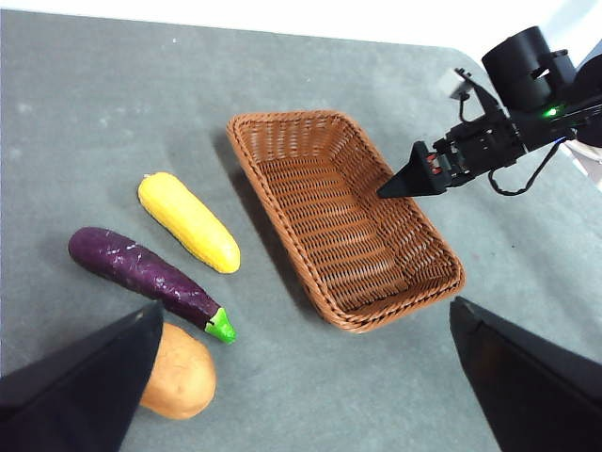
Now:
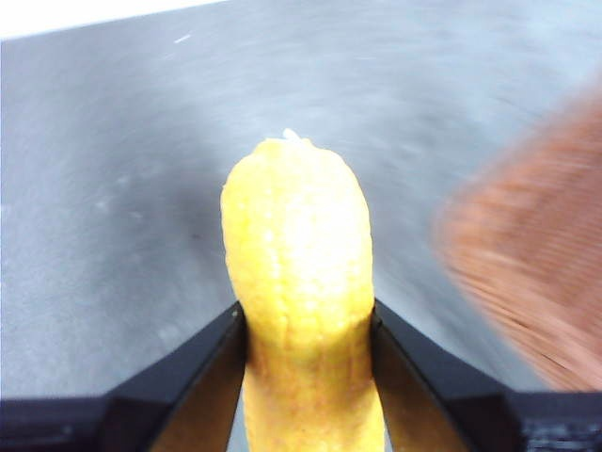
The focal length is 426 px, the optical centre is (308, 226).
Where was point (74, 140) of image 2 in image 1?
[87, 80]
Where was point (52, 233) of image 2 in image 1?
[63, 129]
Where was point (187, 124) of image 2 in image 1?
[174, 88]
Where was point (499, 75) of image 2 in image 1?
[403, 109]
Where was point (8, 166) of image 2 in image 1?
[35, 84]
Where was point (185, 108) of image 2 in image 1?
[173, 79]
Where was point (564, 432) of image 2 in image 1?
on the gripper
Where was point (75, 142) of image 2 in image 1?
[88, 81]
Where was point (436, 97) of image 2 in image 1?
[358, 111]
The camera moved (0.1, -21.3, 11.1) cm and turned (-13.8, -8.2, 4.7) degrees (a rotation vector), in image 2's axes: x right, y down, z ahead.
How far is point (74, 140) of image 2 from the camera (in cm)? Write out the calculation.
Same point in image 1: (87, 80)
Lens distortion: small
Without the rotation = (87, 80) rotated by (13.8, 8.2, -4.7) degrees = (124, -14)
Shift in y = -14 − 140 = -154 px
Pixels from centre = -14 − 226 = -240 px
Depth = (focal length × move down − pixels from centre × move ahead) ÷ shift = (426 × (-21.3) − (-240) × 11.1) ÷ (-154) = (-9073.8 − (-2664)) ÷ (-154) = -6409.8 ÷ (-154) = 41.6 cm
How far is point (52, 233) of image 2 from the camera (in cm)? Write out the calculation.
Same point in image 1: (63, 129)
Lens distortion: small
Without the rotation = (63, 129) rotated by (13.8, 8.2, -4.7) degrees = (112, 43)
Shift in y = 43 − 233 = -190 px
Pixels from centre = 43 − 226 = -183 px
Depth = (focal length × move down − pixels from centre × move ahead) ÷ shift = (426 × (-21.3) − (-183) × 11.1) ÷ (-190) = (-9073.8 − (-2031.3)) ÷ (-190) = -7042.5 ÷ (-190) = 37.1 cm
